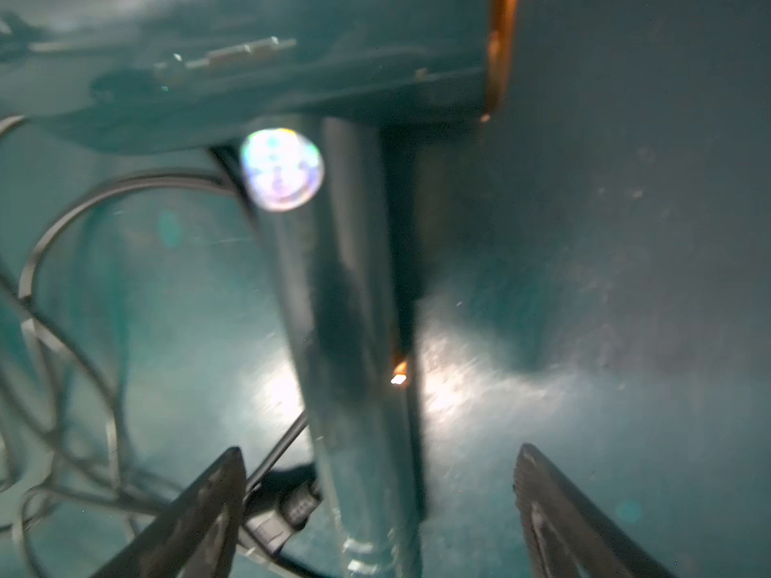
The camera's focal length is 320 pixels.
Question: Report the depth value at the round sticker. Roughly is fine.
Answer: 3 in, roughly.

